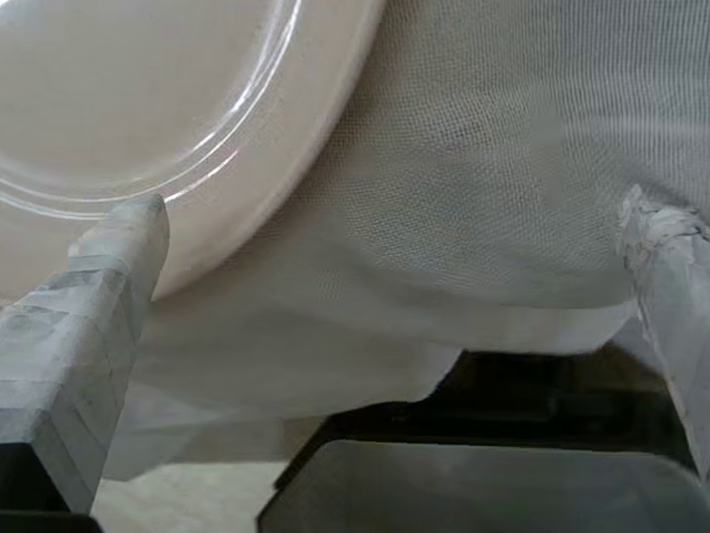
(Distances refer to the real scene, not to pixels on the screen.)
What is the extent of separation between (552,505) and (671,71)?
35.9 cm

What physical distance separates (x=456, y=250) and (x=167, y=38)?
8.2 centimetres

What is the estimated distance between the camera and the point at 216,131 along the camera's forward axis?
14.4 cm

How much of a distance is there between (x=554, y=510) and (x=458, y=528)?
7.3 centimetres

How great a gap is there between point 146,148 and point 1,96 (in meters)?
0.043

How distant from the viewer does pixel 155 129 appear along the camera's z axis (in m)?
0.151

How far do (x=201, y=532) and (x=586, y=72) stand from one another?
3.216 feet

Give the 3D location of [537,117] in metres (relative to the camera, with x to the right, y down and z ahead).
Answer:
(0.037, -0.030, 0.125)

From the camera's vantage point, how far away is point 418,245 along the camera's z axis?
143 mm

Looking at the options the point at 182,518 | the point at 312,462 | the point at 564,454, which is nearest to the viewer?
the point at 564,454

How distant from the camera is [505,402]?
43.1 cm

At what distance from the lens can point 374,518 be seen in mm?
471

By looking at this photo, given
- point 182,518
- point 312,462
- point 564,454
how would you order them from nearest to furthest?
point 564,454 → point 312,462 → point 182,518

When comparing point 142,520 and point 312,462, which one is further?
point 142,520

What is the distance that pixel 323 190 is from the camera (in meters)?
0.137

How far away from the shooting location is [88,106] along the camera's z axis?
15.4cm

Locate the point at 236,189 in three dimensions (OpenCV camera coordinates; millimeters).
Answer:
(-27, -18, 141)

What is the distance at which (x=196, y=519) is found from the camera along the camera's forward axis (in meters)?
0.941

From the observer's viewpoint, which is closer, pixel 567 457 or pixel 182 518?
pixel 567 457

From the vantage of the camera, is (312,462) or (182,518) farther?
(182,518)

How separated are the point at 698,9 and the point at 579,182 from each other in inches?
1.50

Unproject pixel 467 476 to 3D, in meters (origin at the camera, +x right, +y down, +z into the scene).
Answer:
(0.076, 0.142, 0.424)

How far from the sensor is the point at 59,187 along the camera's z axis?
0.542 ft
